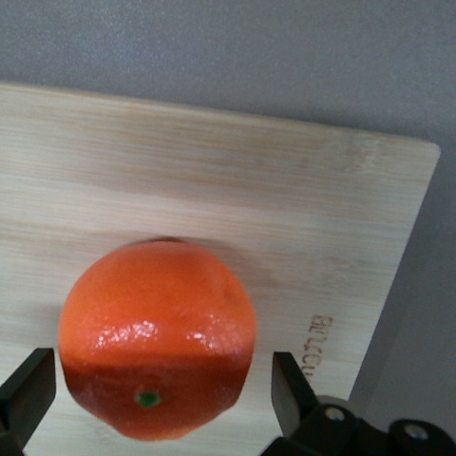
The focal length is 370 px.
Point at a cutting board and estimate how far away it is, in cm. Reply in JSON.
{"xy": [11, 184], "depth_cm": 15.4}
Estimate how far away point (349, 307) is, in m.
0.174
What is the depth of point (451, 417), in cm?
21.2
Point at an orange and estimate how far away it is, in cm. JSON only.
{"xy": [158, 328], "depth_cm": 11.8}
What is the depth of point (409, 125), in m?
0.156
